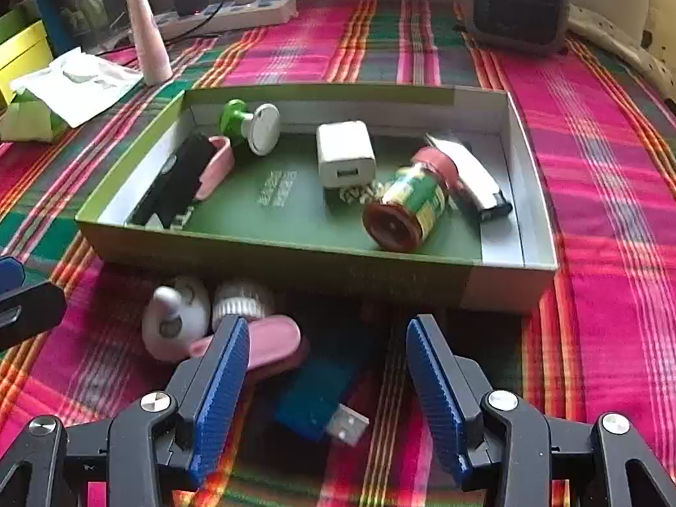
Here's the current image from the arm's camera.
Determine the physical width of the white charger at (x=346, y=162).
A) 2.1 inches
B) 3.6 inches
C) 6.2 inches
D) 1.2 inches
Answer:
D
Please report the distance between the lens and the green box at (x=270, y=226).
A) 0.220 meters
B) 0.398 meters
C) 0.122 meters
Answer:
A
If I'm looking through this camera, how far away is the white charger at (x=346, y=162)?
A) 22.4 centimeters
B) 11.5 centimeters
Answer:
A
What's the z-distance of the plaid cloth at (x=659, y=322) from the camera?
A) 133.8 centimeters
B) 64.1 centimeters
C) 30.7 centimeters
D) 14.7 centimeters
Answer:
D
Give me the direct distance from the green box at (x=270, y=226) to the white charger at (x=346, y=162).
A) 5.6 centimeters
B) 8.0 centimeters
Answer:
A
